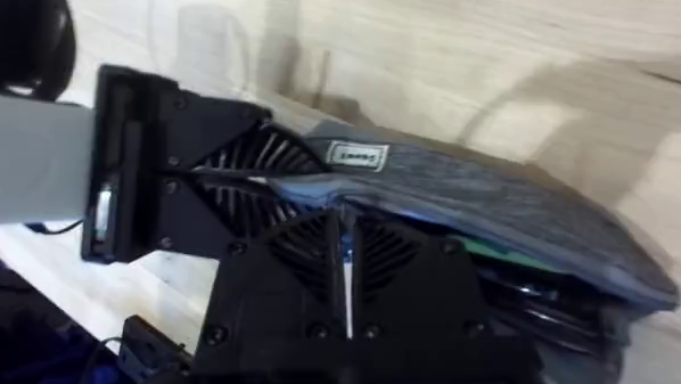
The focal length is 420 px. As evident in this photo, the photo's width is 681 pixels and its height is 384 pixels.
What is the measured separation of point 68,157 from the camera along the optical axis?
0.198 meters

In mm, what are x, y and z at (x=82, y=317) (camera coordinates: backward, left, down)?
(-507, 312, 152)

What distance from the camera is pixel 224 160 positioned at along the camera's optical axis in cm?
22.4

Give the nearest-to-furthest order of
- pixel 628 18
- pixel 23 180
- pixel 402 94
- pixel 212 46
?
1. pixel 23 180
2. pixel 628 18
3. pixel 402 94
4. pixel 212 46

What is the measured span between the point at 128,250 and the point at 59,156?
56mm

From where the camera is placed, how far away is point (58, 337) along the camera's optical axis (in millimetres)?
1959

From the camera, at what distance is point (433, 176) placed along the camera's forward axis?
23.0 centimetres

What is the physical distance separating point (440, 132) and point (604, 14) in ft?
0.381

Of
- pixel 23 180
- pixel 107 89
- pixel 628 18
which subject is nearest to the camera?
pixel 23 180

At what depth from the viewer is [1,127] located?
173 mm

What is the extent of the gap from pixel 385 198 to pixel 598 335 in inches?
5.33

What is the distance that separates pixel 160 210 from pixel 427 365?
6.81 inches

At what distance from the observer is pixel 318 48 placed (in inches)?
12.65

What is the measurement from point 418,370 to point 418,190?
0.428ft

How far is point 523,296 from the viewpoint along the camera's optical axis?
0.227m

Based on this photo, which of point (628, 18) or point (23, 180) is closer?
point (23, 180)

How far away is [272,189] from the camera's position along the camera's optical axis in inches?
8.81

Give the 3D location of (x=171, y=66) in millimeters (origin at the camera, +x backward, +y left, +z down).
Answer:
(-388, 158, -117)

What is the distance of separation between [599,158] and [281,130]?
0.191 meters

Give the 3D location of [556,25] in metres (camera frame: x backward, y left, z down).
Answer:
(-0.251, -0.131, -0.102)

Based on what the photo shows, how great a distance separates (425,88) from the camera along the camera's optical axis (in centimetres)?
29.1

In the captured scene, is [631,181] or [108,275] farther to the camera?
[108,275]

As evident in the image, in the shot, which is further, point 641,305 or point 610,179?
point 610,179
